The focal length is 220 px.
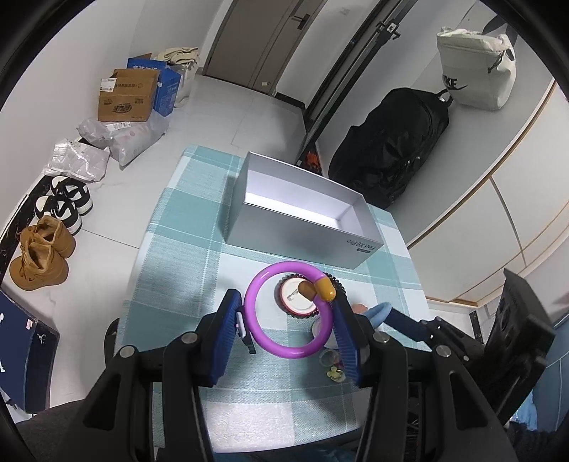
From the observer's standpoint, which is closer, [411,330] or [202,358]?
[202,358]

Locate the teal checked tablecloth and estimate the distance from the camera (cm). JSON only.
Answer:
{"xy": [177, 241], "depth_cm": 20.4}

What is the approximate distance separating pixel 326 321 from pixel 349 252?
0.17 m

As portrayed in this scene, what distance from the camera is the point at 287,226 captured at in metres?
0.22

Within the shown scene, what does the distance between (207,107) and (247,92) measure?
0.78 metres

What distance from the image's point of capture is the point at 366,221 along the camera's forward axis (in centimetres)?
29.4

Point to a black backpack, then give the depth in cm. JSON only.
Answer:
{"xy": [394, 149], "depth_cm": 48.2}

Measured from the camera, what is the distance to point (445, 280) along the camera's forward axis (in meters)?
0.75

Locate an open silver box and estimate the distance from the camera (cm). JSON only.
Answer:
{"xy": [302, 209], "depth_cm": 32.3}

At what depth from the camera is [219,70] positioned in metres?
1.75

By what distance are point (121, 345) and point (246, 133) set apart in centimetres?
139.4

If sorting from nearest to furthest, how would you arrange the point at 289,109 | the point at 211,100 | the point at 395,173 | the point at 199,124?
the point at 395,173 → the point at 199,124 → the point at 211,100 → the point at 289,109

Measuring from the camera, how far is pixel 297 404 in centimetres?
15.7

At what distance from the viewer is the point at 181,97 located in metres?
1.12

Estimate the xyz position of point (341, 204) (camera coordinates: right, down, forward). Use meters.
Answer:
(0.088, -0.058, 0.326)

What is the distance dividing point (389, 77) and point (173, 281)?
1.18 meters

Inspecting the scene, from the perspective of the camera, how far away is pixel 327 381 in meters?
0.18

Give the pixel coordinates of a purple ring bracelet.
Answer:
(257,324)

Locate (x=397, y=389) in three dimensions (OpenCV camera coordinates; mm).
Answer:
(34, 44, 48)

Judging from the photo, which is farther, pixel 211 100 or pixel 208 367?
pixel 211 100

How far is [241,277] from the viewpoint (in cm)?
21.6
